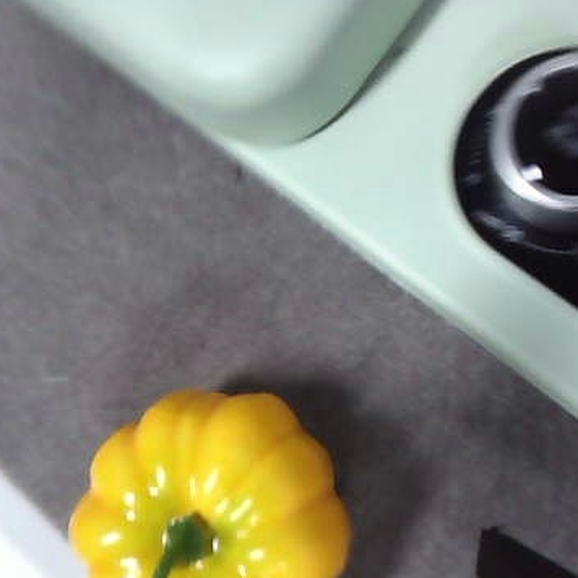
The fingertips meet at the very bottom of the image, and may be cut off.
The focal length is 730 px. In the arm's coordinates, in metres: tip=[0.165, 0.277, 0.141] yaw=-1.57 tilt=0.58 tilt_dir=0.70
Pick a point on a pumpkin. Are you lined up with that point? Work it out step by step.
Pumpkin: pixel (211, 536)
Where the gripper would land: (349, 504)
Offset right in the image ≈ -0.033 m
Offset up in the image ≈ -0.009 m
Image right, in the arm's axes = (cos(yaw), sin(yaw)) = (cos(-1.57), sin(-1.57)) = (0.001, -1.000)
Image up, in the arm's axes = (-sin(yaw), cos(yaw)) = (1.000, 0.001)
Move = offset right * image right + offset up * image up = -0.033 * (0.001, -1.000) + (-0.009) * (1.000, 0.001) = (-0.009, 0.033) m
Goal = tip + move = (0.165, 0.277) + (-0.009, 0.033) = (0.156, 0.310) m
Length of the move = sqrt((-0.009)^2 + 0.033^2) = 0.034 m
Lined up (within 0.02 m)? 0.034 >= 0.02, so no
